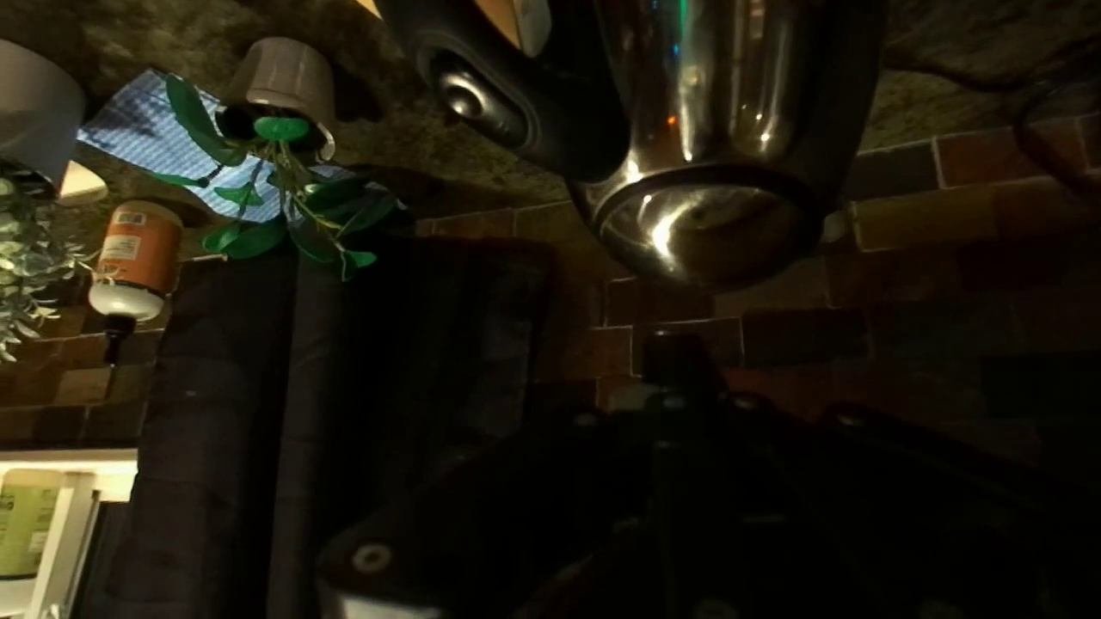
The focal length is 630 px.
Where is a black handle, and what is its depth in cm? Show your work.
Position in the image: (544, 113)
Endpoints: (471, 125), (518, 49)
Span in the image = √((518 − 471)² + (125 − 49)²) = 89 px
Physical span ≈ 2.7 cm
Depth = focal length × physical span / span in the image = 630 × 2.7 / 89 = 19.1 cm
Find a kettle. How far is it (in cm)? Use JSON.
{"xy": [690, 101], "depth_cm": 21.4}
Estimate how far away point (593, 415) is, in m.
0.121
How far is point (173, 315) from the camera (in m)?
0.747
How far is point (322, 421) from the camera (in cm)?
58.1
